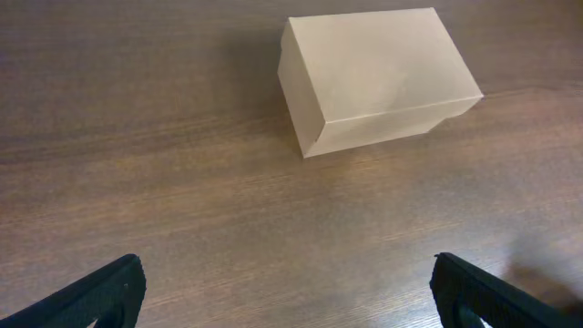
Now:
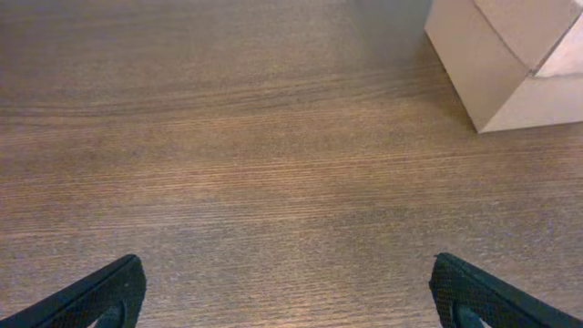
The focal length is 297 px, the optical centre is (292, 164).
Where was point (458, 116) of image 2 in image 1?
[293, 146]
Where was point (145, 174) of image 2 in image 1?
[75, 209]
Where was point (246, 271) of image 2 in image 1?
[163, 265]
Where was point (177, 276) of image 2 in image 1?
hidden
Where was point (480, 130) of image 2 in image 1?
[304, 156]
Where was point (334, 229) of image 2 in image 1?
[216, 231]
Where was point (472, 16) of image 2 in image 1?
[295, 89]
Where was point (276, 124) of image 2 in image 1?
[172, 160]
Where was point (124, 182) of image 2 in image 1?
[59, 217]
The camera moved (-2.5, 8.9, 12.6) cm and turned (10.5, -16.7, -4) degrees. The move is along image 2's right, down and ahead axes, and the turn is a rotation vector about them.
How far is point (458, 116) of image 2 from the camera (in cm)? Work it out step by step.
Same point in image 1: (293, 146)
Lens distortion: small
Corrected for the turn = (293, 146) rotated by (-10.5, 16.7, 4) degrees = (382, 205)
Disparity in y = 205 − 116 = 89 px
Pixels from centre = 205 − 164 = 41 px
Depth = (focal length × move down − pixels from centre × move ahead) / disparity = (297 × 8.9 − 41 × 12.6) / 89 = (2643.3 − 516.6) / 89 = 2126.7 / 89 = 23.9 cm
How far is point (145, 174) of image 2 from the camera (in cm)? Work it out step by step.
Same point in image 1: (75, 209)
Lens distortion: small
Corrected for the turn = (75, 209) rotated by (-10.5, 16.7, 4) degrees = (178, 245)
Disparity in y = 245 − 174 = 71 px
Pixels from centre = 245 − 164 = 81 px
Depth = (focal length × move down − pixels from centre × move ahead) / disparity = (297 × 8.9 − 81 × 12.6) / 71 = (2643.3 − 1020.6) / 71 = 1622.7 / 71 = 22.9 cm
